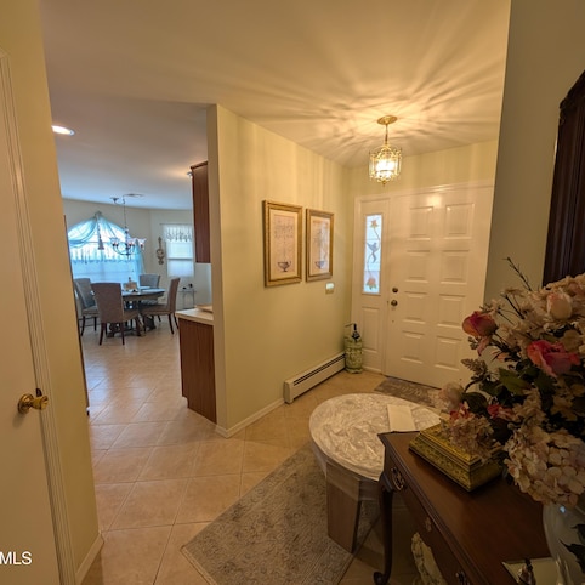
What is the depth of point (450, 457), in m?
0.843
